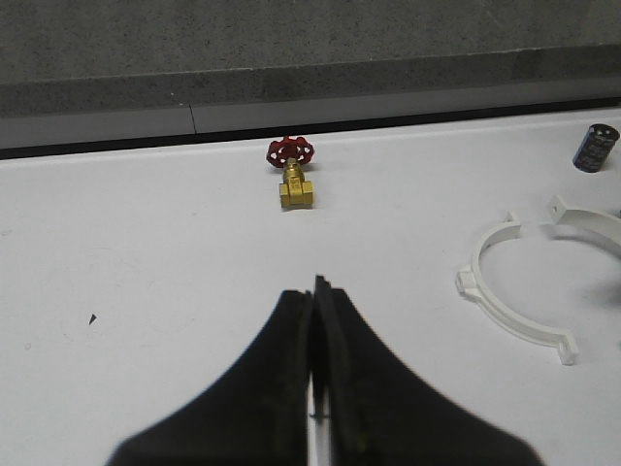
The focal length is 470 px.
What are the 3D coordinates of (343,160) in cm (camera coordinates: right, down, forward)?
(3.7, -5.9, 55.0)

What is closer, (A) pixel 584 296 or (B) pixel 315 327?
(B) pixel 315 327

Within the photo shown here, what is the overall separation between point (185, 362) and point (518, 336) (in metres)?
0.270

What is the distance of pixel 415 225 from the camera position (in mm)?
479

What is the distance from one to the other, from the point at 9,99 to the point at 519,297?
54.0 centimetres

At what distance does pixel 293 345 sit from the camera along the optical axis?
9.2 cm

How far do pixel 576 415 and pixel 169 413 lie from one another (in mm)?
298

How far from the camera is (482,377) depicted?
37.0 centimetres

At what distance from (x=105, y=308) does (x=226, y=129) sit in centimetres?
25.5

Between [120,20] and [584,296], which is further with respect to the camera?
[120,20]

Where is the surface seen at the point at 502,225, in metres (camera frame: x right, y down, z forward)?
(0.182, 0.014, 0.455)

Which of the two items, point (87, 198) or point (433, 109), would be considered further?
point (433, 109)

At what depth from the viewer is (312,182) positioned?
52.6 centimetres

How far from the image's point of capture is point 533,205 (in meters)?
0.494

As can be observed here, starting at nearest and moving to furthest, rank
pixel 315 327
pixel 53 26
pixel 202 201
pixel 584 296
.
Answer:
pixel 315 327, pixel 584 296, pixel 202 201, pixel 53 26

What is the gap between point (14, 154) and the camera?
0.561 m

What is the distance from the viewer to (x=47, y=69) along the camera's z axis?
1.654 feet

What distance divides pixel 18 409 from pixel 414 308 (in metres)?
0.320

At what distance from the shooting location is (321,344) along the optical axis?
0.104 m

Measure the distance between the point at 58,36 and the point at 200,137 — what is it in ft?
0.637

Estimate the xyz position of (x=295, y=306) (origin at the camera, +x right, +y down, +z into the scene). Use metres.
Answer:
(-0.004, 0.023, 0.113)

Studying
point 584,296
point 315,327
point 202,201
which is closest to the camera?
point 315,327

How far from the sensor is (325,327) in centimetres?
10.1
